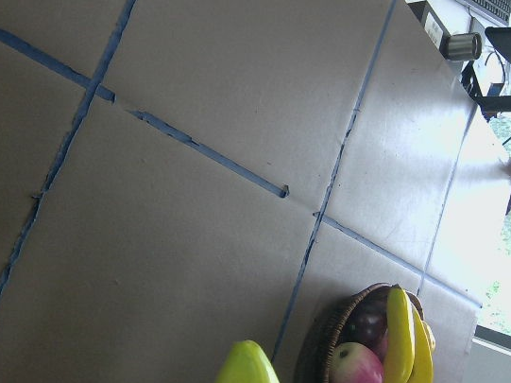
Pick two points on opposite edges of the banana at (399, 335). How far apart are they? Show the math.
True size: about 3.7 cm
Edge pixels: (388, 335), (414, 336)
Size in pixels = sqrt((414 - 388)^2 + (336 - 335)^2) = 26 px
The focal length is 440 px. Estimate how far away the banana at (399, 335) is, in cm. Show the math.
Depth = focal length * true size / size in pixels = 440 * 3.7 / 26 = 62.6 cm
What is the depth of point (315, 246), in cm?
64.9
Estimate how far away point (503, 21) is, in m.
1.271
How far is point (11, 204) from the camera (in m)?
0.367
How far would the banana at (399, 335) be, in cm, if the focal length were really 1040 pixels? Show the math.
Depth = focal length * true size / size in pixels = 1040 * 3.7 / 26 = 148.0 cm
